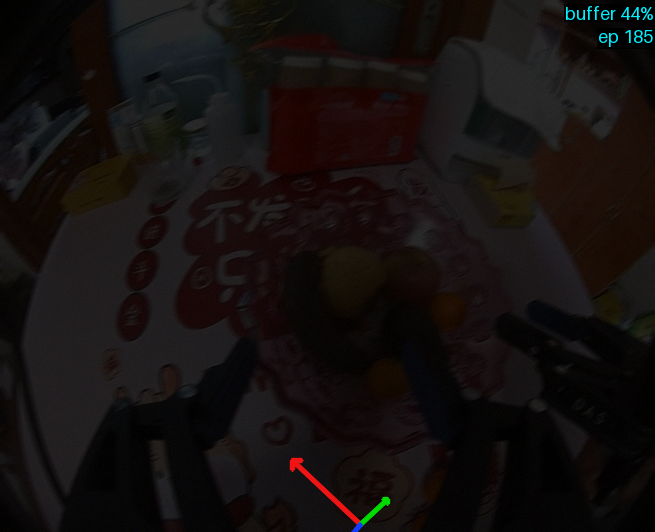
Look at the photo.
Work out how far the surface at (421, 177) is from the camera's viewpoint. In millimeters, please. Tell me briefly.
It's 430 mm away.
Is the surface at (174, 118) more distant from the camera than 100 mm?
Yes.
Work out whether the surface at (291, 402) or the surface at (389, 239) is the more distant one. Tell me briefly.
I think the surface at (389, 239).
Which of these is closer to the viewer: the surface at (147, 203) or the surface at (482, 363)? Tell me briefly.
The surface at (482, 363), it seems.
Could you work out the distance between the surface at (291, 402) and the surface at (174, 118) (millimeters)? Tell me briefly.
Around 477 mm, point to point.
